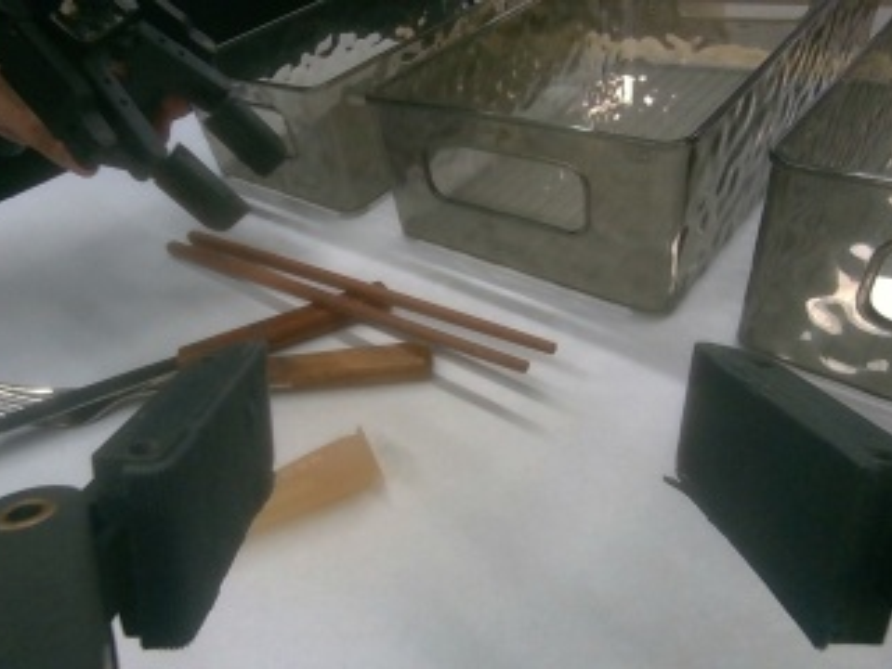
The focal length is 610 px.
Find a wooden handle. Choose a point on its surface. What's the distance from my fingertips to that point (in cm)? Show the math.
Where the fingertips would meet: at (468, 370), depth ~ 11.2 cm
Wooden handle: at (327, 475), depth ~ 20.6 cm
Forward = object depth - fingertip depth = 20.6 - 11.2 = 9.4 cm
Right of the fingertips ~ -4.0 cm
Down from the fingertips ~ 4.1 cm
Distance = sqrt(forward**2 + right**2 + down**2) = sqrt(9.4**2 + (-4.0)**2 + 4.1**2) = 11.0 cm
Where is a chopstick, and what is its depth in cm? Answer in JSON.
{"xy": [238, 268], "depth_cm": 31.8}
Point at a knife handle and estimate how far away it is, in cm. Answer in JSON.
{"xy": [360, 366], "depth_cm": 24.2}
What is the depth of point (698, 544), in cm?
17.5
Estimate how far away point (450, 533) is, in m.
0.192
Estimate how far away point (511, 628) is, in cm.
16.7
